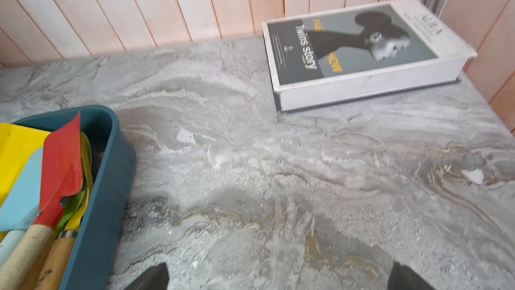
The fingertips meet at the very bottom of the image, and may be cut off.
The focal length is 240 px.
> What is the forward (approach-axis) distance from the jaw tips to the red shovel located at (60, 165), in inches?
6.2in
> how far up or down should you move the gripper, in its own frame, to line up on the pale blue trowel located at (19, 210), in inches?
down 3.4in
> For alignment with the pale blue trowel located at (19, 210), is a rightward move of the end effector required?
no
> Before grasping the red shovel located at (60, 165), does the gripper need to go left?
yes
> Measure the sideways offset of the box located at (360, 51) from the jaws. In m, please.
right 0.113m
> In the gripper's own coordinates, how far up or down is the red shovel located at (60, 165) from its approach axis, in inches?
down 2.0in
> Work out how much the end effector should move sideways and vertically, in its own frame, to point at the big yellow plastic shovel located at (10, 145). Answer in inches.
left 12.6in; down 1.7in
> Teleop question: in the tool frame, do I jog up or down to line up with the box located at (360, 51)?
up
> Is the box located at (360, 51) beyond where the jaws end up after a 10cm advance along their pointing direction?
yes
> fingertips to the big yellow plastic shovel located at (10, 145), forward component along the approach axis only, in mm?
187mm
